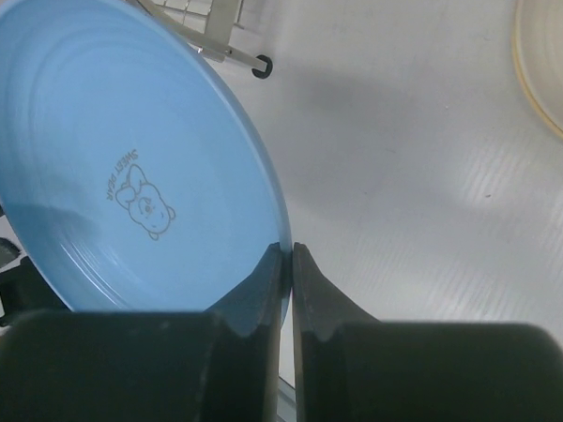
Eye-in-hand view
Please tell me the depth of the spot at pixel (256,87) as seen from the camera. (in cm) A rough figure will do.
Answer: approximately 40 cm
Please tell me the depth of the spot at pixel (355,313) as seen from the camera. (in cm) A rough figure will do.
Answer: approximately 8 cm
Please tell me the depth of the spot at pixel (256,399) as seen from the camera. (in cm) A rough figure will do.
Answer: approximately 6 cm
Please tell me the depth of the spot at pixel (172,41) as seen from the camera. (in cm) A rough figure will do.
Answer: approximately 13 cm
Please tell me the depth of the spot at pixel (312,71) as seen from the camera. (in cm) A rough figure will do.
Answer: approximately 36 cm
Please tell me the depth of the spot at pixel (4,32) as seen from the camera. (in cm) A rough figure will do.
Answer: approximately 16 cm
